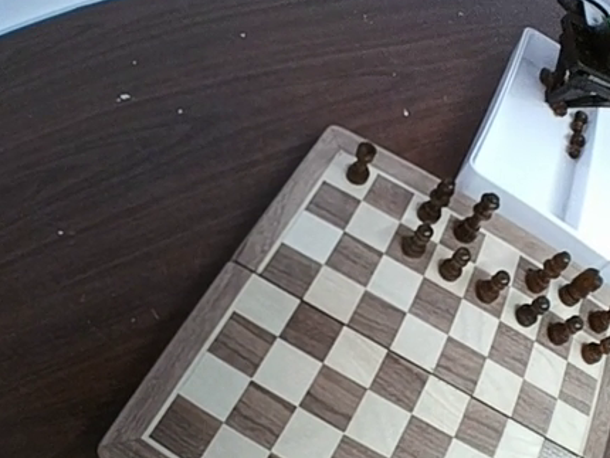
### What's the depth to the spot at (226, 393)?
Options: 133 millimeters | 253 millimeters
253 millimeters

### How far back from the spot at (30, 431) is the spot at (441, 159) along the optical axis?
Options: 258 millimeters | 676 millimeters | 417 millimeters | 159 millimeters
159 millimeters

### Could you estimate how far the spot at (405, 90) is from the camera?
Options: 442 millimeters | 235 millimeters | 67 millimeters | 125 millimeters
442 millimeters

